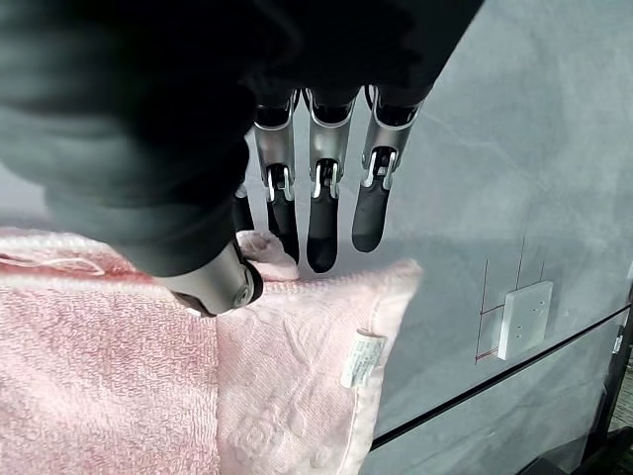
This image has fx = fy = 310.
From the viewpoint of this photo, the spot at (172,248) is 6.3 cm away.
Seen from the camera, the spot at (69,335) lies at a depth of 13.5 cm.
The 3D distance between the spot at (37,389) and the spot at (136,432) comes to 5.0 cm.
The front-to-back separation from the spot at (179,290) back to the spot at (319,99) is 2.9 cm.
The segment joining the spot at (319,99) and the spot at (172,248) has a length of 7.5 cm.
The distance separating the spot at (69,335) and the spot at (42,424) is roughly 4.6 cm.
